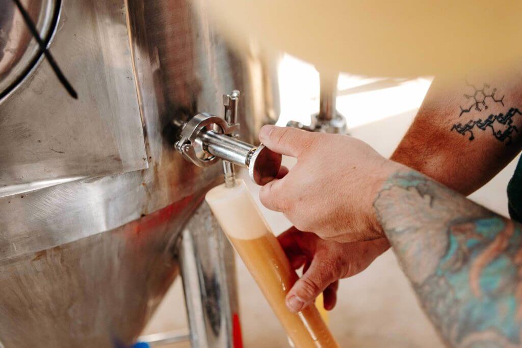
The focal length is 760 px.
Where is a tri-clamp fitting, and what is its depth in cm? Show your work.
Location: (226, 145)
Edges: (184, 124), (276, 174)
Apparent size = √((276 - 184)² + (174 - 124)²) = 105 px
True size ≈ 9.8 cm
Depth = focal length × true size / apparent size = 760 × 9.8 / 105 = 70.9 cm
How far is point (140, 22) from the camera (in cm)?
65.4
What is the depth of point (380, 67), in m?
0.576
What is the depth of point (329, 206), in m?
0.679
